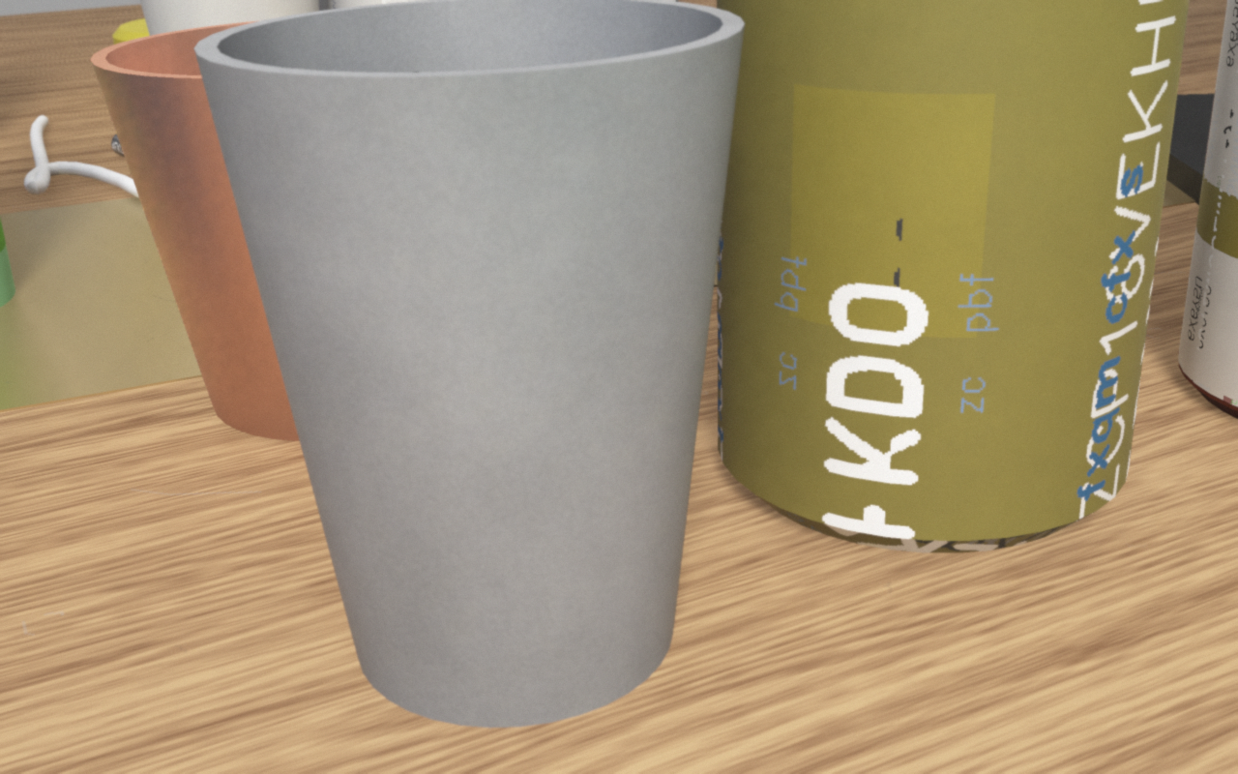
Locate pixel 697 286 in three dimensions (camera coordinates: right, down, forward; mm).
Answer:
(11, -14, 192)

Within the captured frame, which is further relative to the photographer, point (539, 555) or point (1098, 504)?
point (1098, 504)

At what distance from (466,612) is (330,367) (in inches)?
1.64

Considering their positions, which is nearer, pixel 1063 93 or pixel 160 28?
pixel 1063 93

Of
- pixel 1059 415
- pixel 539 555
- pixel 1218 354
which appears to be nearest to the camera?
pixel 539 555

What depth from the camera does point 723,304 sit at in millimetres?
262

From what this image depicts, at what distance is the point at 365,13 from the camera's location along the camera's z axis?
22.0 cm

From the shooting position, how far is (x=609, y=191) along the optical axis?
170mm

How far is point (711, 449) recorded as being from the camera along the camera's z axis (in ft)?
0.973

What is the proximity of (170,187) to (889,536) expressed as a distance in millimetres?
162

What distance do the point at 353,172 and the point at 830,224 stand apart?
0.094 m

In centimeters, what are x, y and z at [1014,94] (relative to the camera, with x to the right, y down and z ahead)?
(6.3, -4.6, 21.3)

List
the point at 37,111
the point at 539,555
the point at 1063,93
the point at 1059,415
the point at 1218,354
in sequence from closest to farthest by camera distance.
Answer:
the point at 539,555, the point at 1063,93, the point at 1059,415, the point at 1218,354, the point at 37,111

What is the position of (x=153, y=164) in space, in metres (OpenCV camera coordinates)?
(-0.097, -0.046, 0.280)

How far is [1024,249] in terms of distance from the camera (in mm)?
223

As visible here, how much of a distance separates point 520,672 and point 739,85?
0.109 meters

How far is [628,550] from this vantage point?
7.89 inches

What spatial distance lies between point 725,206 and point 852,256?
0.033 metres

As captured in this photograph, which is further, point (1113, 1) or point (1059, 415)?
point (1059, 415)

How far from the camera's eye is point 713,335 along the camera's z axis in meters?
0.362

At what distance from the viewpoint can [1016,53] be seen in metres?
0.211

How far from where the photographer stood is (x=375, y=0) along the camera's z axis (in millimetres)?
518
